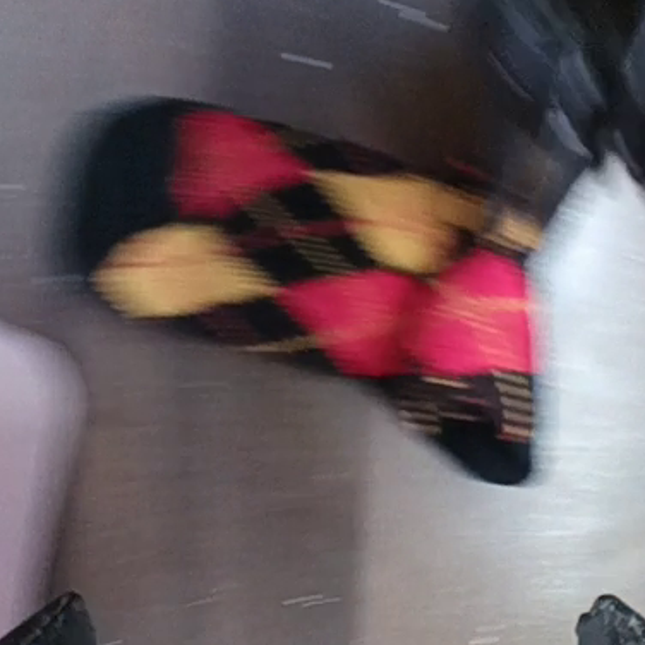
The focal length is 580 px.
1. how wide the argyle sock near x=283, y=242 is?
Roughly 2.8 in.
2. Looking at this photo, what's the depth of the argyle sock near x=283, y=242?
Close to 6.9 in.
